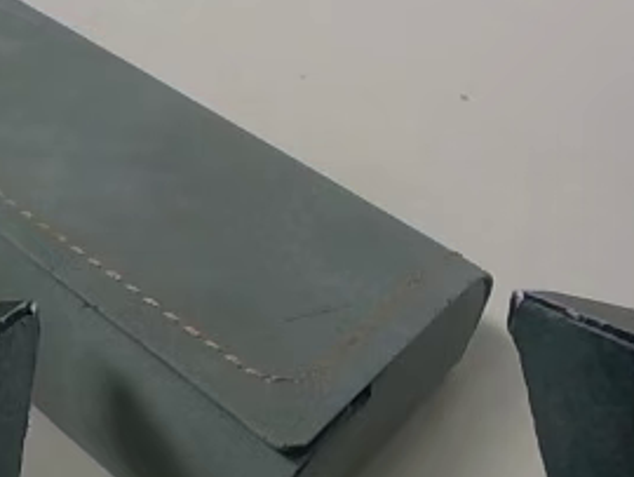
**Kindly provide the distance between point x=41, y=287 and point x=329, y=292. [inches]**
around 1.5 inches

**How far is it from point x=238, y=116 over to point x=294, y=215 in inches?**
around 2.1 inches

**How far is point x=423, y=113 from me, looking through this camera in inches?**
around 7.5 inches

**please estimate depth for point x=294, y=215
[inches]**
around 5.3 inches

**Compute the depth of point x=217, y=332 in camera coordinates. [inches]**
around 4.5 inches

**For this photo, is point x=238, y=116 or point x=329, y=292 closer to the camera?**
point x=329, y=292

